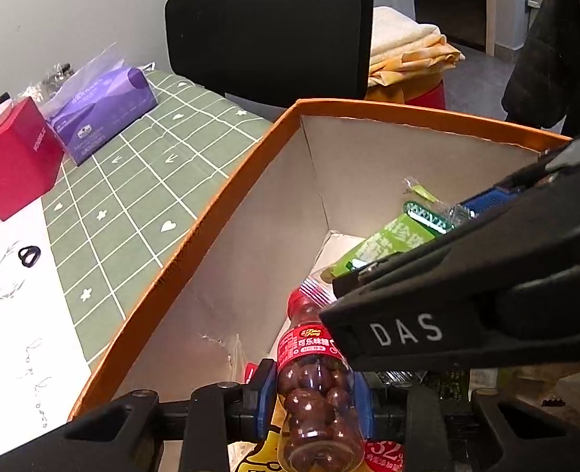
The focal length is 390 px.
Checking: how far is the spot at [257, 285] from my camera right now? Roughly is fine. Around 205 mm
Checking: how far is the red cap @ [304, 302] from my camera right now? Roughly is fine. Around 168 mm
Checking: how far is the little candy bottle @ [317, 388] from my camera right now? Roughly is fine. Around 126 mm
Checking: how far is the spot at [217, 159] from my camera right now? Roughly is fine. Around 396 mm
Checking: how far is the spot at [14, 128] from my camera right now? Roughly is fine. Around 417 mm
